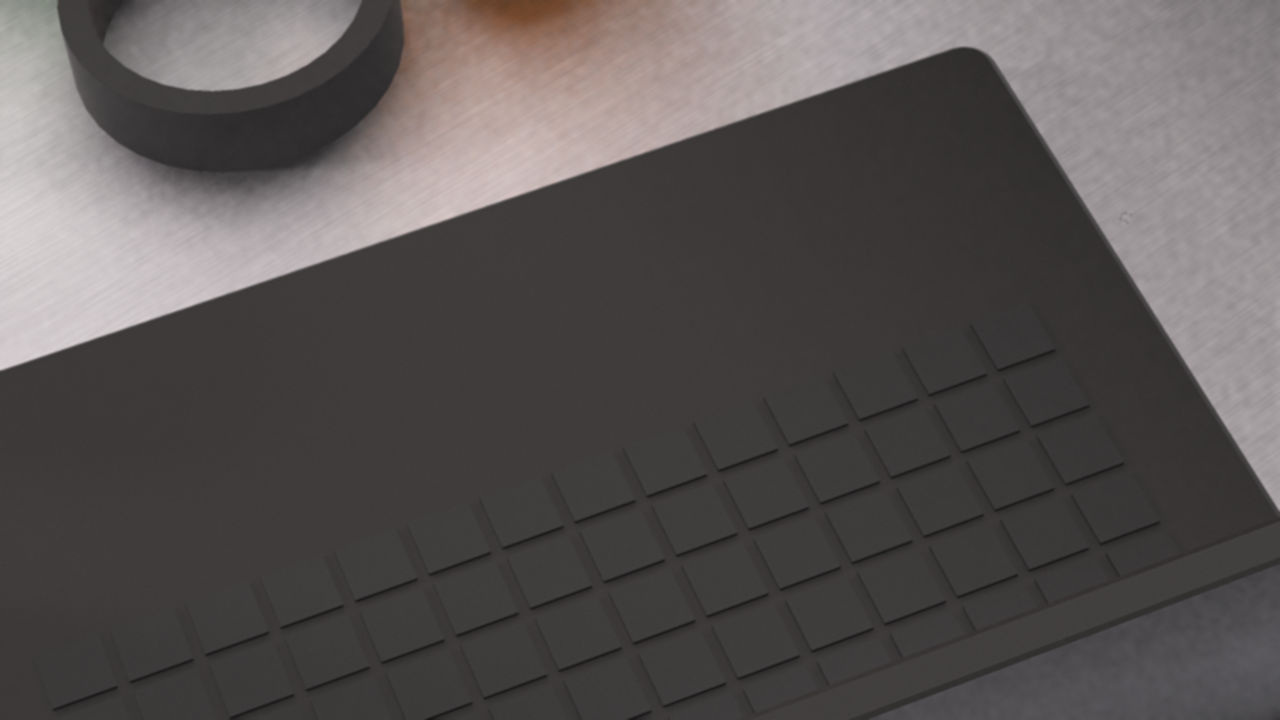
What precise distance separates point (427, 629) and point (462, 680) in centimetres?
1.7

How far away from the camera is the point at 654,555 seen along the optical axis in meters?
0.840

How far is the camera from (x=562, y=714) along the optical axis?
81.5 centimetres

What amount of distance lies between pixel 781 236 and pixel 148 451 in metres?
0.172

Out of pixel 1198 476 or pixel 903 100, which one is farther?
pixel 903 100

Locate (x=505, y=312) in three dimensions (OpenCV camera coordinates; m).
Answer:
(-0.034, -0.012, 0.888)

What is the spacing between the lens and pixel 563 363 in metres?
0.878

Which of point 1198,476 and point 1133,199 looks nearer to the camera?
point 1198,476

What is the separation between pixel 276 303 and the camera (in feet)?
2.930

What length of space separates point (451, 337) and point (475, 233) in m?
0.034

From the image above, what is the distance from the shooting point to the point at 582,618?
0.831 meters

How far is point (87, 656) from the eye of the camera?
0.830 meters

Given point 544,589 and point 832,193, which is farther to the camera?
point 832,193

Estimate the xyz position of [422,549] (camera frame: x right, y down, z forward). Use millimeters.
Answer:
(-53, 46, 844)

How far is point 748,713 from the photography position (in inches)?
32.04

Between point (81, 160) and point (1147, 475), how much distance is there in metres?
0.302

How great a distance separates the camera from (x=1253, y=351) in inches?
34.86

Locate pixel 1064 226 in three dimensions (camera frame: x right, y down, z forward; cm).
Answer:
(11.0, -3.5, 89.7)

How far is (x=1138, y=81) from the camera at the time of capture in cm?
94.1

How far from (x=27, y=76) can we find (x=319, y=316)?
130 mm

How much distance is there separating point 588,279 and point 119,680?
162mm
